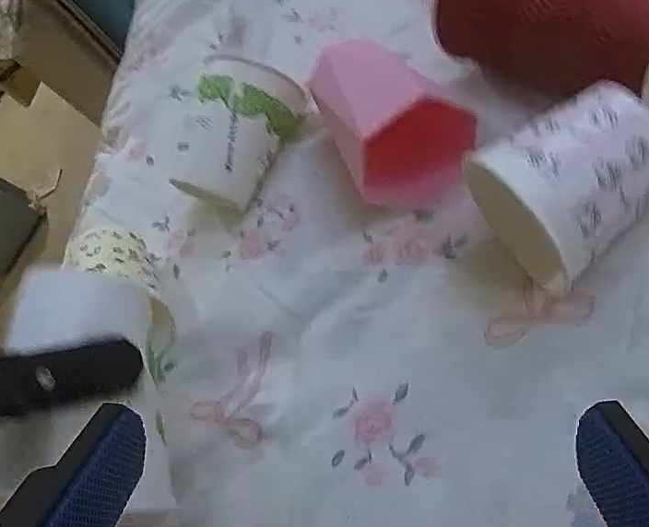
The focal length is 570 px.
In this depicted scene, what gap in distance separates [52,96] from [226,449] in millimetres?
1987

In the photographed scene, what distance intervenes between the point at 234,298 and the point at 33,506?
0.240 meters

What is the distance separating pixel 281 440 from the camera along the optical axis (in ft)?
0.876

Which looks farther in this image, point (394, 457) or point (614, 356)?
point (394, 457)

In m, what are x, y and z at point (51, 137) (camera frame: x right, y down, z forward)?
(-0.913, -0.411, 1.702)

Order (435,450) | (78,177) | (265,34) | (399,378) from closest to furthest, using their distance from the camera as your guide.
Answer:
(435,450) < (399,378) < (265,34) < (78,177)

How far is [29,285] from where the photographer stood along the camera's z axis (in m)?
0.186

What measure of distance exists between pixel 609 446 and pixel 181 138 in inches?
11.59

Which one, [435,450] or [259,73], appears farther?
[259,73]

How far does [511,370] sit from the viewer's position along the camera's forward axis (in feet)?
0.749

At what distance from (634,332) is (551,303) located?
3.9 centimetres

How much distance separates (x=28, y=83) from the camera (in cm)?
99.8

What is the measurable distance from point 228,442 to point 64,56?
802mm

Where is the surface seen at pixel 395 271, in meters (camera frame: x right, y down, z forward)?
(0.035, 0.004, 0.279)

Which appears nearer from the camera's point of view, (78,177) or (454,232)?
(454,232)

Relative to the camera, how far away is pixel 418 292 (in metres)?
0.268

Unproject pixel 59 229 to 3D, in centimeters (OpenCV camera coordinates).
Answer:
(-71.6, -8.7, 141.4)

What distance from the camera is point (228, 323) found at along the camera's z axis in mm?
313

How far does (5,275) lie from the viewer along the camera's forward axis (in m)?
1.489

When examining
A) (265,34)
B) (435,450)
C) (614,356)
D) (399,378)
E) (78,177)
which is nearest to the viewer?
(614,356)

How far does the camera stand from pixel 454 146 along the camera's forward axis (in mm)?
270

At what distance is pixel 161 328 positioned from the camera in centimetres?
32.2

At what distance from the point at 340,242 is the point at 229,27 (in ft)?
0.882
